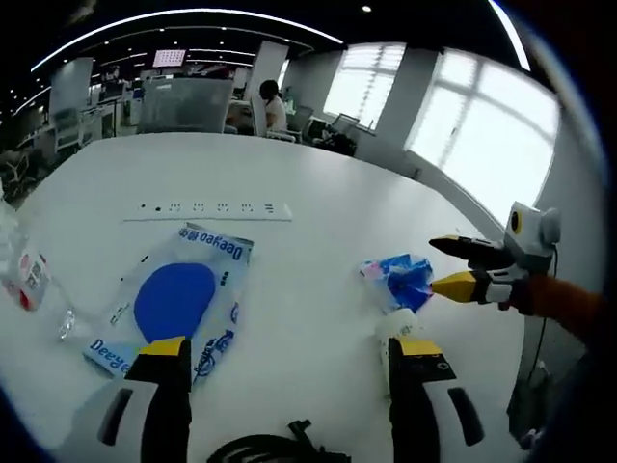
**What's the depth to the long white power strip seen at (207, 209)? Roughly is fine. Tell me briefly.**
Estimated at 12 inches.

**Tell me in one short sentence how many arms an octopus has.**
An octopus has eight arms.

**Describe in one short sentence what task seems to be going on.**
Robot grippers seem to be handling small items on a white table.

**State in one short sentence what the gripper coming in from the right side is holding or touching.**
It appears to be touching a small crumpled blue wrapper.

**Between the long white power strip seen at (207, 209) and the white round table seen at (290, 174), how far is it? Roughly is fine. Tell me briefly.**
roughly 10 inches

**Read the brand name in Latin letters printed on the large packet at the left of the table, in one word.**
Deeyeo

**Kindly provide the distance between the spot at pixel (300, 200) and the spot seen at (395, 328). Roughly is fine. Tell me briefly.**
About 11 inches.

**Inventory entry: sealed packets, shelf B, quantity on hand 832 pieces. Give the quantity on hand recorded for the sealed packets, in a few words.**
832 pieces

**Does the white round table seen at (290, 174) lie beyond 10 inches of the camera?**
yes

